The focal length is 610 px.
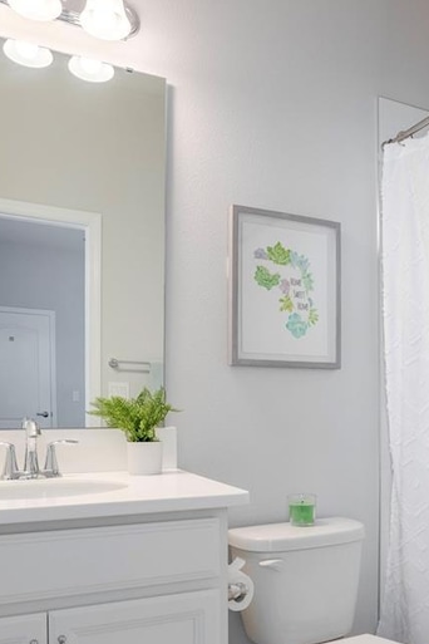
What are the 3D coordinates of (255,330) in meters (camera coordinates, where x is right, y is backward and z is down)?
(0.13, -1.97, 0.03)

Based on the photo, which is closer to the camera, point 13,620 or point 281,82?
point 13,620

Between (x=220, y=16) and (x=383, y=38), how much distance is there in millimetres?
630

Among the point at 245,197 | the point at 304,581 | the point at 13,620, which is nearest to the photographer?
the point at 13,620

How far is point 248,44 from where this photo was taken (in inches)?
82.7

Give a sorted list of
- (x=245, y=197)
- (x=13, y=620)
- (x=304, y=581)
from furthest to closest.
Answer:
1. (x=245, y=197)
2. (x=304, y=581)
3. (x=13, y=620)

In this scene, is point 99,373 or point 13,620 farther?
point 99,373

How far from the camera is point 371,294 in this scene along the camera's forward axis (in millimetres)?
2170

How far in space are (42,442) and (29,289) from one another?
0.41m

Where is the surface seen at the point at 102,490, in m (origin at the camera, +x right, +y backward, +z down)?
(-0.28, -1.52, 0.42)

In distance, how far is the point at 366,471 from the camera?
2.06 m

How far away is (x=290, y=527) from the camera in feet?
5.83

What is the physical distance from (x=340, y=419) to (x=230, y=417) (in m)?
0.41

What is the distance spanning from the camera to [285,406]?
1.98m

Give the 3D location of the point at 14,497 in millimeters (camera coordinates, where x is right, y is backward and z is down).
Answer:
(-462, -1437, 412)

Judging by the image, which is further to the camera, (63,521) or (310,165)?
(310,165)

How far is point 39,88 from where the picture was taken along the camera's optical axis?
1.81m

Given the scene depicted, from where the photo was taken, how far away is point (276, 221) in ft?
6.69

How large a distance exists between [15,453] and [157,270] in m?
0.65

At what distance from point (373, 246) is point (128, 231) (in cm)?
87

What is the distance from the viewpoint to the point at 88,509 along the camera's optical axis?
3.79 ft

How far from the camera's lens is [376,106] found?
2256 millimetres

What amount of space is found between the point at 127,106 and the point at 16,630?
1.41 meters
